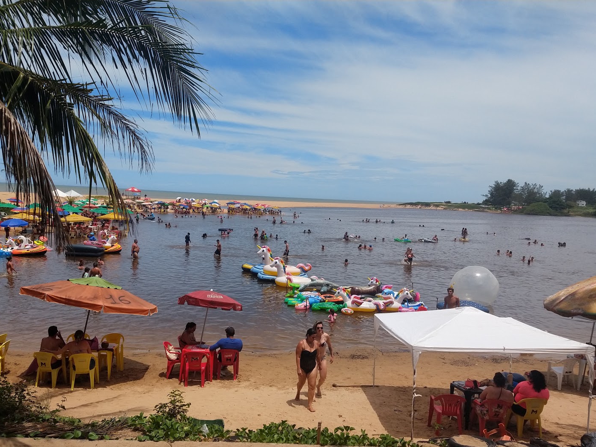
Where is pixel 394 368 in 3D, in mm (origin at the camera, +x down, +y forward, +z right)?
(3519, 10321, 2344)

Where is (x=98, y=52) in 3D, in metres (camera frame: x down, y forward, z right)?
(-2.01, 4.92, -2.34)

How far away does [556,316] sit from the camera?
16.6m

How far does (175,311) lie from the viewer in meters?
14.5

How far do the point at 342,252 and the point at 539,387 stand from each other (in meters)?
26.6

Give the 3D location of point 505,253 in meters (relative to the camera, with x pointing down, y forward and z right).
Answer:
(2.63, 37.98, 18.35)

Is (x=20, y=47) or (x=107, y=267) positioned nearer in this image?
(x=20, y=47)

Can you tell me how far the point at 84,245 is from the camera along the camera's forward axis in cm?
2492

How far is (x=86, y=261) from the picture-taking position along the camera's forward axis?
24.3 m

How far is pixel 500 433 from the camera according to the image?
21.1ft

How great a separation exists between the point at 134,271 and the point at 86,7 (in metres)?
18.4

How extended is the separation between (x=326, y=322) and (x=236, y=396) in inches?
272

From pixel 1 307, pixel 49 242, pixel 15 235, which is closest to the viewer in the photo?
pixel 49 242

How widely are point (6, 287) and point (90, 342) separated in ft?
35.2

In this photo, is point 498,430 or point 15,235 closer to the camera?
point 498,430

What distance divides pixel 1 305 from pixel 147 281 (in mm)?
6161

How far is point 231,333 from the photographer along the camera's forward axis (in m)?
8.83

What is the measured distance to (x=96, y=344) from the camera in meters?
8.49

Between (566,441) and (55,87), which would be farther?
(566,441)

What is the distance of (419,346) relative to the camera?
6231 mm

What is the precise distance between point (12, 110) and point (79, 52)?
3.37 feet

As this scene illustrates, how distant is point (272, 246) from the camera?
35.2 metres

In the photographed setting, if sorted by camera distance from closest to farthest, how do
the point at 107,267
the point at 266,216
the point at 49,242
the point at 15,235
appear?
the point at 49,242 < the point at 107,267 < the point at 15,235 < the point at 266,216
